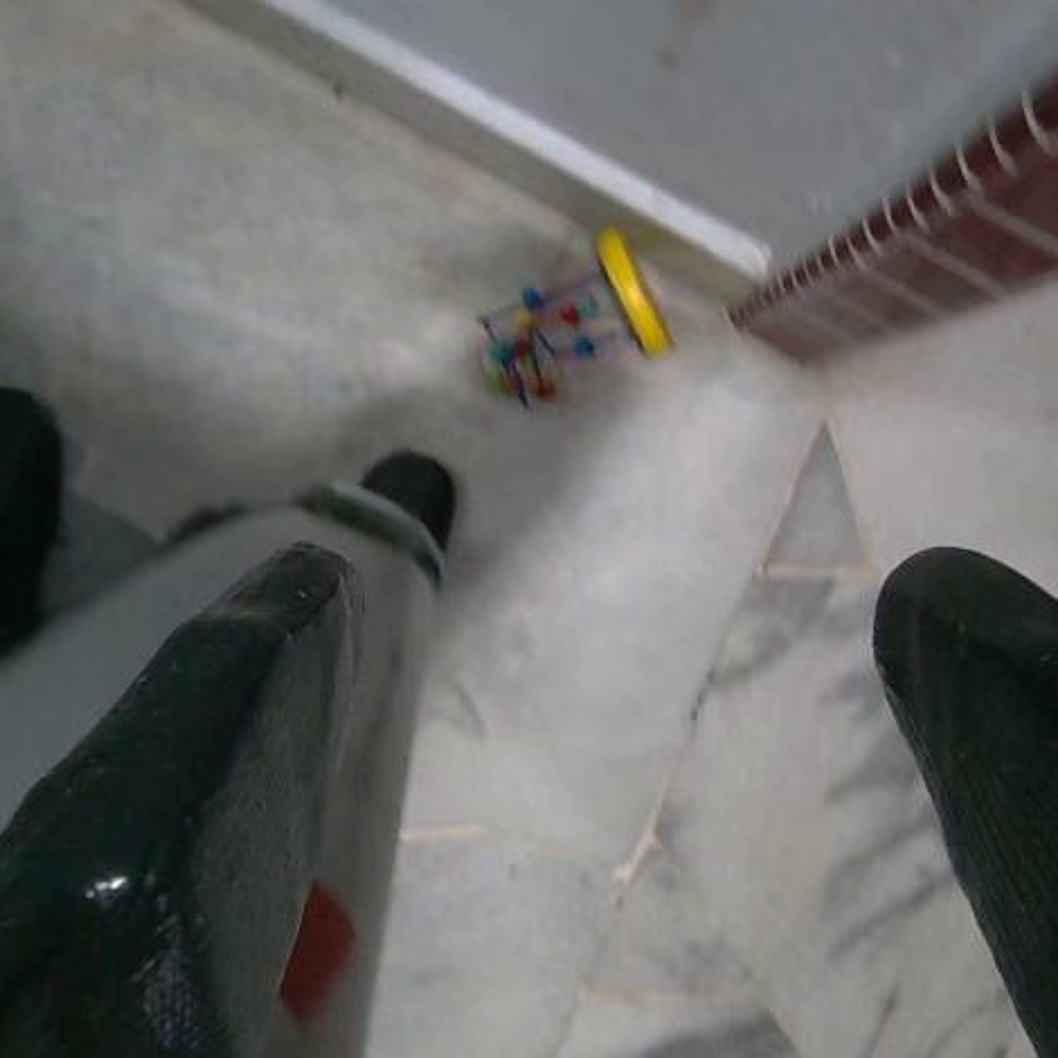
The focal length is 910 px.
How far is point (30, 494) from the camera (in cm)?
60.1
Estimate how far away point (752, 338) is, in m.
0.62
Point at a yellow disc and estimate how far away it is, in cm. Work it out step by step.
Pixel: (622, 275)
Opposite edges: (602, 230), (660, 352)
Apparent size = sqrt((660 - 602)^2 + (352 - 230)^2) = 135 px
Real size ≈ 8.0 cm
Distance from the camera = focal length * real size / apparent size = 910 * 8.0 / 135 = 53.9 cm
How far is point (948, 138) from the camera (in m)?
0.31
